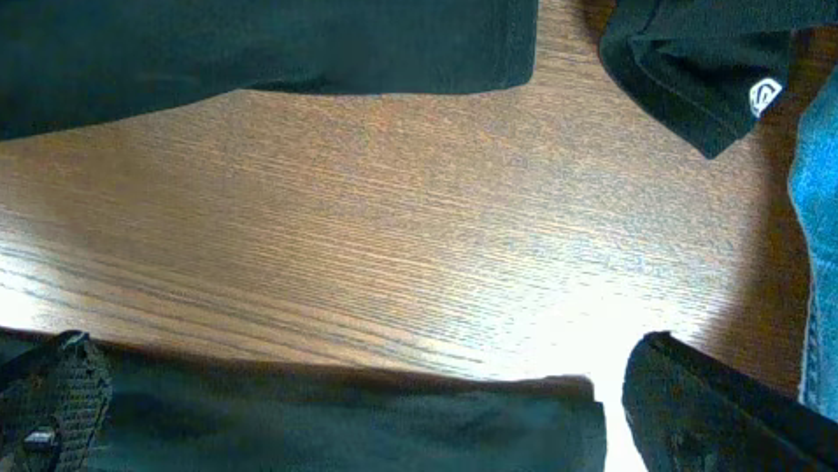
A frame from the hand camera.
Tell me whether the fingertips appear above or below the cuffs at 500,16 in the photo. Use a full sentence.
In the photo, the fingertips are below the cuffs at 500,16.
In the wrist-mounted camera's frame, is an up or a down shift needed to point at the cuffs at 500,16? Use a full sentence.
In this camera frame, the fingers aim at the cuffs at 500,16 once they move up.
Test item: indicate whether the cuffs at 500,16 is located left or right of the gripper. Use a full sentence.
From the hand's current position, the cuffs at 500,16 are to the right.
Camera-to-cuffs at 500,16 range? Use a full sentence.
In camera coordinates, the cuffs at 500,16 have a depth of 0.251 m.
